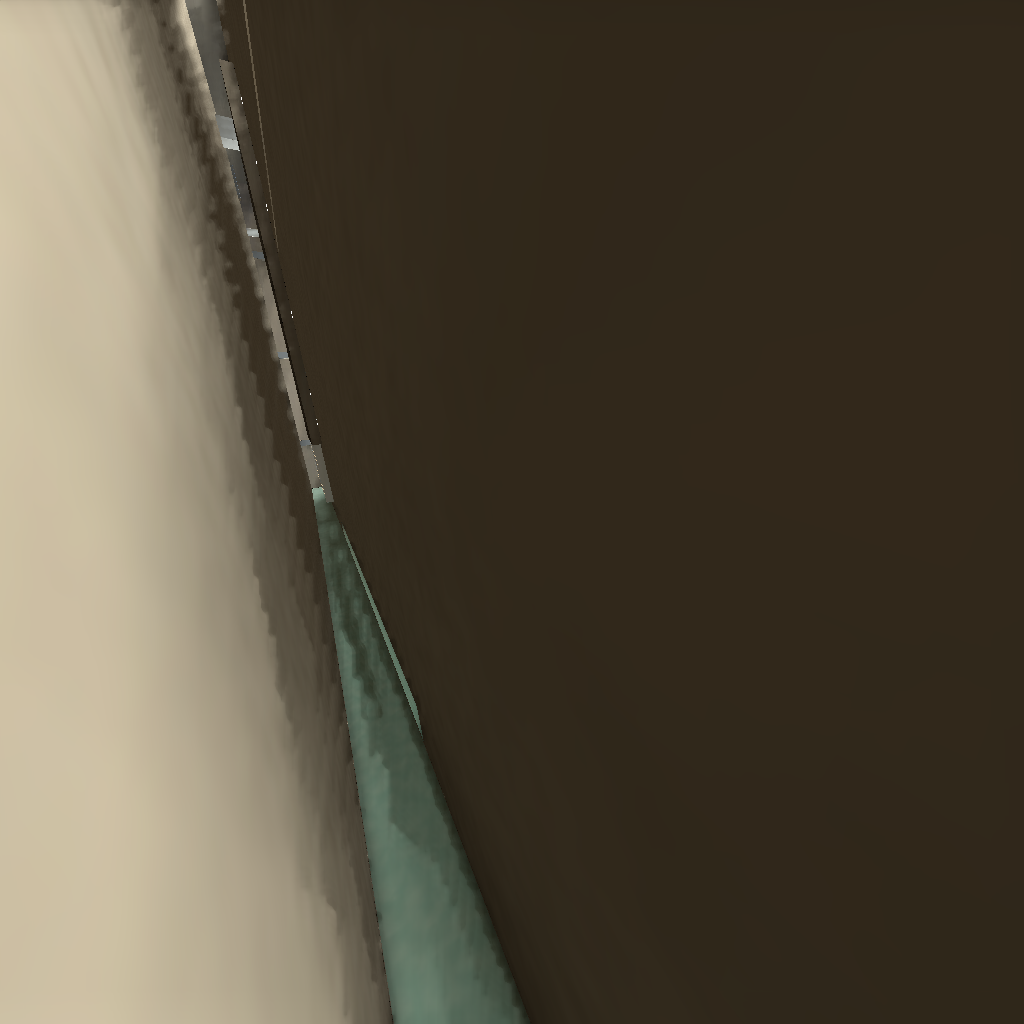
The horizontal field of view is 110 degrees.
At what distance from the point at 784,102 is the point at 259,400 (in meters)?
1.408

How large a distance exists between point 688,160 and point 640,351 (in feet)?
0.219

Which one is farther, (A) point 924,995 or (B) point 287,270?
(B) point 287,270

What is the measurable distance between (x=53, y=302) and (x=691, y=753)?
1.400ft

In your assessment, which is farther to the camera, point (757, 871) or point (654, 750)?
point (654, 750)

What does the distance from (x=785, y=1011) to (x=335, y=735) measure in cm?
108.9

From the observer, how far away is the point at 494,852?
70.0 centimetres

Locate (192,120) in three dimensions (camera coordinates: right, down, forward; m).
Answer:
(-1.090, -1.335, 1.225)

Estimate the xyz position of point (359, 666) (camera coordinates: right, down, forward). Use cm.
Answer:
(-78.9, 80.0, 185.9)

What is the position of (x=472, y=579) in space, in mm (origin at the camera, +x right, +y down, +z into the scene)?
(-51, 87, 462)

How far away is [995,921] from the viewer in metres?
0.107

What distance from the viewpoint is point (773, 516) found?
0.447 ft

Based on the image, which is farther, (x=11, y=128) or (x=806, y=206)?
(x=11, y=128)

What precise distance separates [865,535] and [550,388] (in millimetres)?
175

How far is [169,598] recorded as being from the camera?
24.3 centimetres

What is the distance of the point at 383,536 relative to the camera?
113.3cm

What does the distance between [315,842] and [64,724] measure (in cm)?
50.3

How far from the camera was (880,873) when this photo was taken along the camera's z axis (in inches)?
5.14

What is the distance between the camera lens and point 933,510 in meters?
0.100

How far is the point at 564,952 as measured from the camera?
0.461 m

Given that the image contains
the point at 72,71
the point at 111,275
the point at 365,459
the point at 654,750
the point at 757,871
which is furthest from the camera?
the point at 365,459

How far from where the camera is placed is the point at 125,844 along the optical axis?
0.152 meters

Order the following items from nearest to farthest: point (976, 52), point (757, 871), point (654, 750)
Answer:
point (976, 52) < point (757, 871) < point (654, 750)
